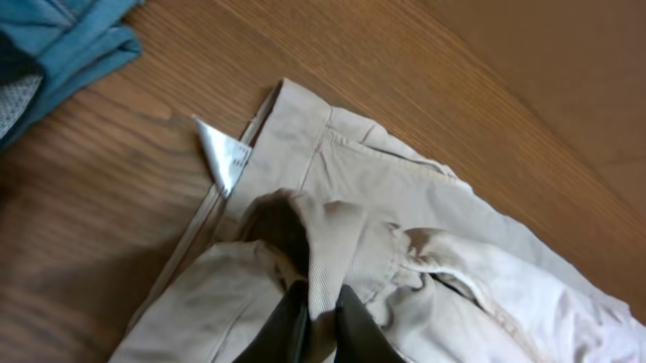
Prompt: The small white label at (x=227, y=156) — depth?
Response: 8.4 inches

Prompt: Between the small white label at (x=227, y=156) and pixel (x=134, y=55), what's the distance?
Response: 3.3 inches

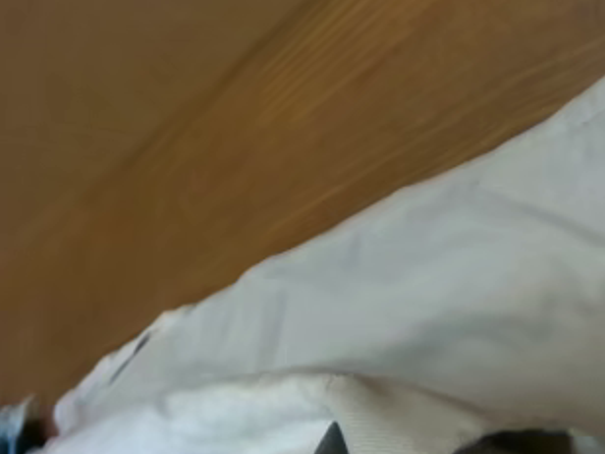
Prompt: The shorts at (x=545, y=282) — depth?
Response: 10.0 inches

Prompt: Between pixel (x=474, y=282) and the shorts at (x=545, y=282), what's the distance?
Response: 1.4 inches

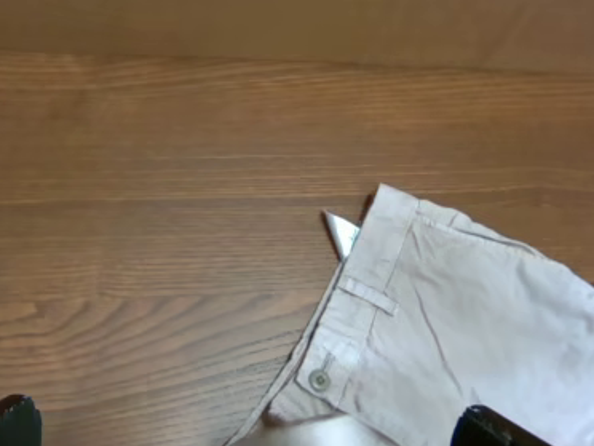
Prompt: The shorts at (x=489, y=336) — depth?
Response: 18.4 inches

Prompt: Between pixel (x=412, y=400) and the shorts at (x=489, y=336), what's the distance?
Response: 3.8 inches

